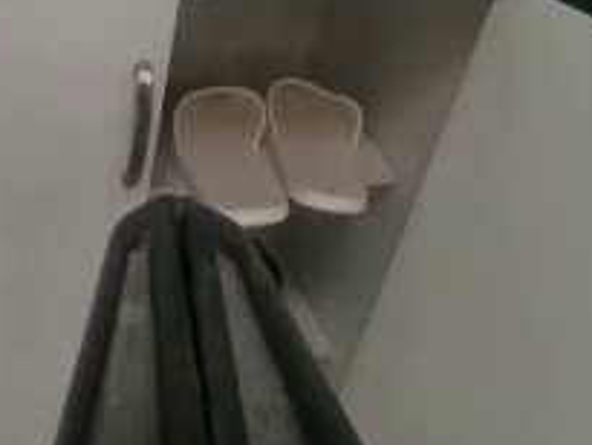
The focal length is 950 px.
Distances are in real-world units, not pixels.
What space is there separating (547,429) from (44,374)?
1.137 feet

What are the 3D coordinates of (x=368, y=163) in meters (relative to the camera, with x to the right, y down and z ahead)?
(0.051, -0.045, 0.761)

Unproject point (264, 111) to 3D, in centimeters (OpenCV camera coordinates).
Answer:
(-2.7, -8.3, 72.1)

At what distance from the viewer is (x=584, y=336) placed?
2.109ft

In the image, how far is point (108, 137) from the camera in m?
0.542

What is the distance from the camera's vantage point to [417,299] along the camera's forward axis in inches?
29.08

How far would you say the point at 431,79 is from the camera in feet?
2.332

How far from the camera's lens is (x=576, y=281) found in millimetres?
638

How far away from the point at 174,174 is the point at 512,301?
0.245m

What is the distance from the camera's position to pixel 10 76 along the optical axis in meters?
0.488

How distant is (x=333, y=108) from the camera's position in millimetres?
749

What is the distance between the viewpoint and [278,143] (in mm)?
725

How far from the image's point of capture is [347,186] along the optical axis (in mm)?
700

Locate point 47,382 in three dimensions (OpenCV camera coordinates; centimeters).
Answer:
(-17.6, 11.3, 64.9)
